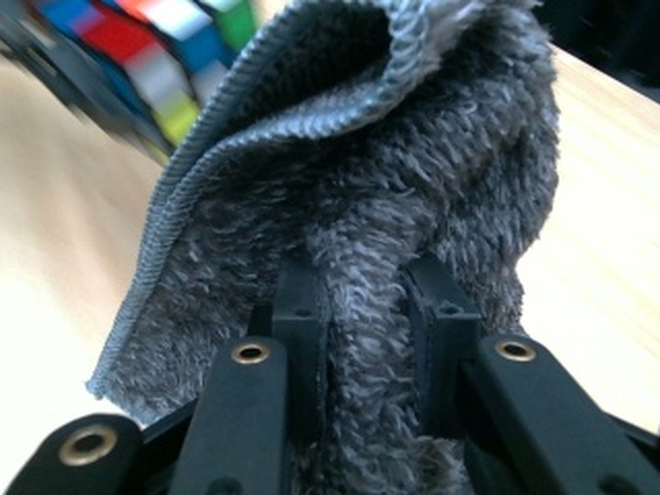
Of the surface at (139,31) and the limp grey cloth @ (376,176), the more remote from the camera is the surface at (139,31).
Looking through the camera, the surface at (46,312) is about 0.210 m away.
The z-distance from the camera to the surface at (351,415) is 0.083 m.
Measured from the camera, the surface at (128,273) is 0.230 m away.
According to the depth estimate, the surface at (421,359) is 0.079 m from the camera.
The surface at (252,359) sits 0.068 m from the camera.
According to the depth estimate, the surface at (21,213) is 0.245 m from the camera.
